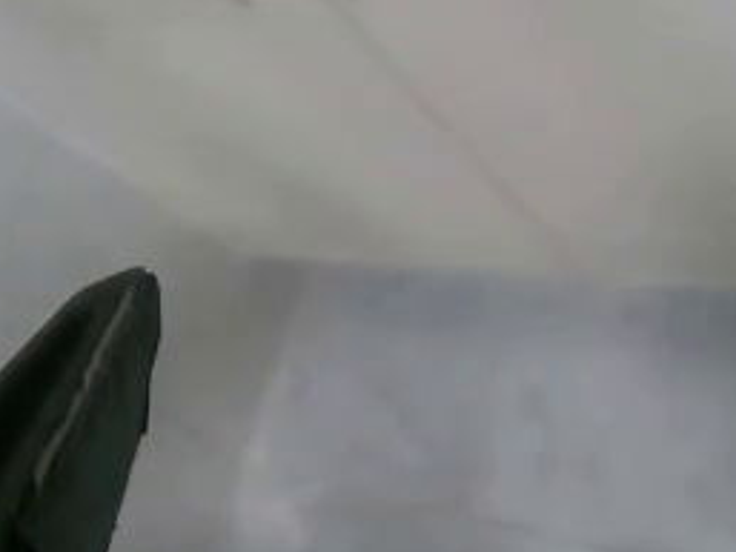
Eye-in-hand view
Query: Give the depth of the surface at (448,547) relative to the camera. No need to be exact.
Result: 93 centimetres.
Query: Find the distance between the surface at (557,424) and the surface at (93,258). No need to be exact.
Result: 48 centimetres.
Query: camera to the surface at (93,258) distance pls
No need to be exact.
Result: 94 centimetres.
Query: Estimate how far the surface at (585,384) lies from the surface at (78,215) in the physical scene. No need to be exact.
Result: 52 centimetres.
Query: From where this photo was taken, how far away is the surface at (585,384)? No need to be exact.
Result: 91 centimetres.
